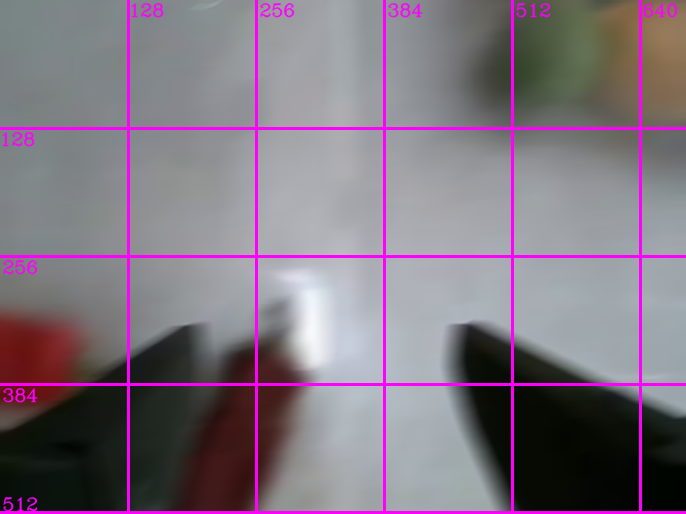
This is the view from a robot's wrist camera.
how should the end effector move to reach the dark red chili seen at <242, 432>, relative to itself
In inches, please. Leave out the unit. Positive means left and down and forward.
1.0, 2.7, 2.2
